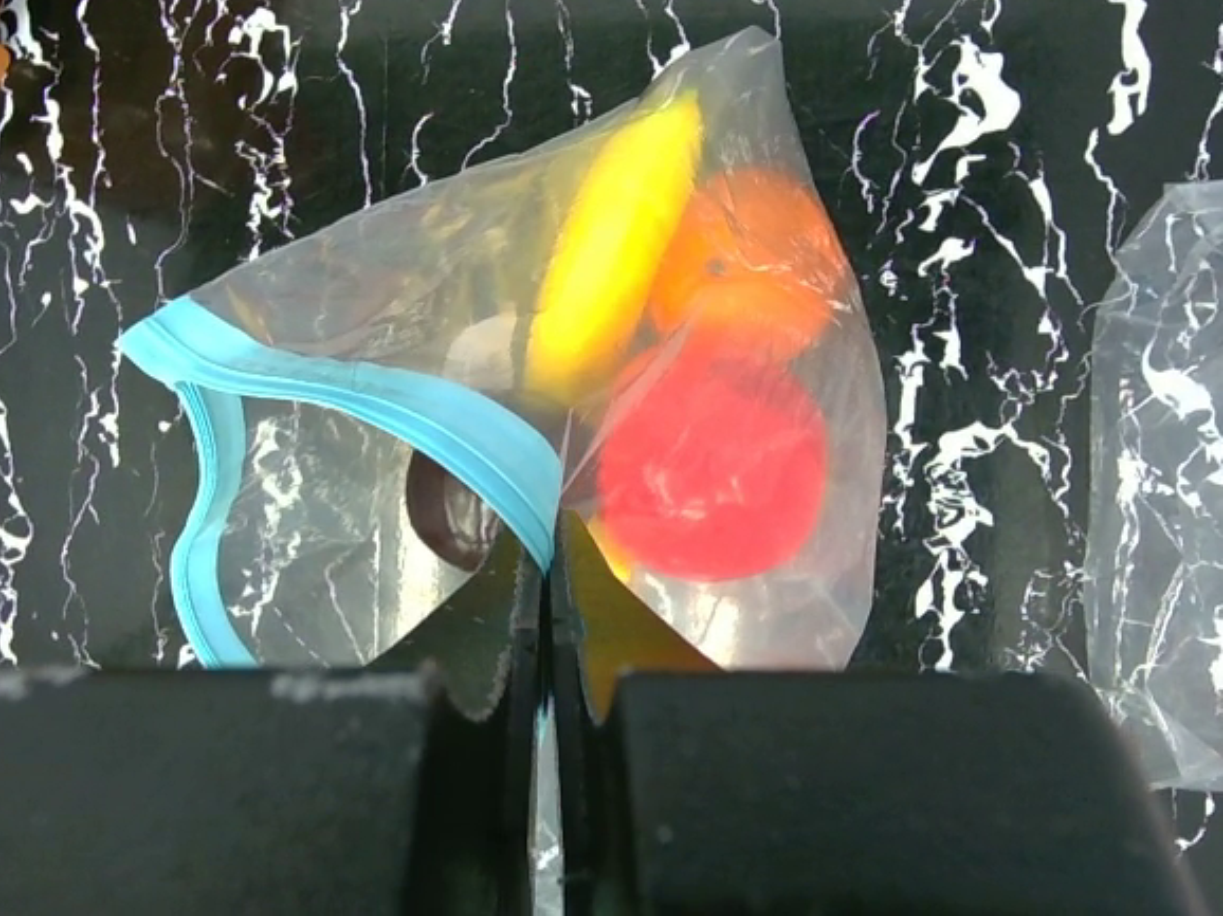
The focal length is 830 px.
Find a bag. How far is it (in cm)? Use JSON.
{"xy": [1154, 534], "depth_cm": 32.9}
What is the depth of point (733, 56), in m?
0.341
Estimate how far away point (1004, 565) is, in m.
0.342
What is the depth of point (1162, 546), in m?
0.328
